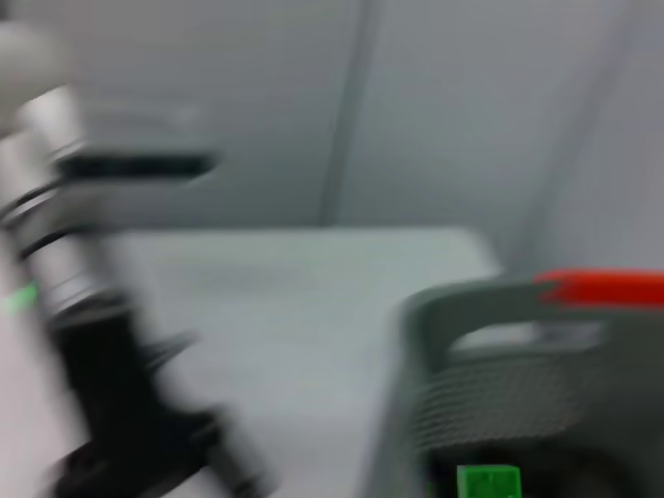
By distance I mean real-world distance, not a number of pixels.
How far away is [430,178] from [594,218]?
21.2 centimetres

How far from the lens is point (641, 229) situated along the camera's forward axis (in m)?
0.68

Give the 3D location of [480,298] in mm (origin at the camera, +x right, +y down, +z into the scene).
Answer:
(96, 32, 405)

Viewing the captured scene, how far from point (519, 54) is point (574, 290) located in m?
0.41

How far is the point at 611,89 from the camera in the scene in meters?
0.74

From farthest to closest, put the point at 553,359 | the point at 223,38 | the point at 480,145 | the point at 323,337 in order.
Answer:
the point at 480,145
the point at 223,38
the point at 323,337
the point at 553,359

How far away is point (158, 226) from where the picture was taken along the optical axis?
0.86 metres

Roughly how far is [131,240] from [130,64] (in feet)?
0.67

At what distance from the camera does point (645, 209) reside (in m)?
0.67

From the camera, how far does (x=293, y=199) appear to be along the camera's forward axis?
0.86m

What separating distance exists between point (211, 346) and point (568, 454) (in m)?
0.32

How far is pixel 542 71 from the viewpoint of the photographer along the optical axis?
758 mm

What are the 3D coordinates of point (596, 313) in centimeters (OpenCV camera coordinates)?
(18.6, 4.5, 44.2)

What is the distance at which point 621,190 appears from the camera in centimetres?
71.0

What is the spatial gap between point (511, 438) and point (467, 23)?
1.499 ft

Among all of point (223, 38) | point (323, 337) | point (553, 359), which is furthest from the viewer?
point (223, 38)

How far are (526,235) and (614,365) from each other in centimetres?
44.4

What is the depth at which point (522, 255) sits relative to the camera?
0.93 metres

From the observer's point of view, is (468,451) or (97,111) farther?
(97,111)

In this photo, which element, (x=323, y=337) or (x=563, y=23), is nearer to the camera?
(x=323, y=337)

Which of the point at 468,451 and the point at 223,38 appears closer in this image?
the point at 468,451

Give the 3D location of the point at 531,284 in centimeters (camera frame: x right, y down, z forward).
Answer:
(13.1, 2.3, 41.3)

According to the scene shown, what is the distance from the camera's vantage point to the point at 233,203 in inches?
33.43
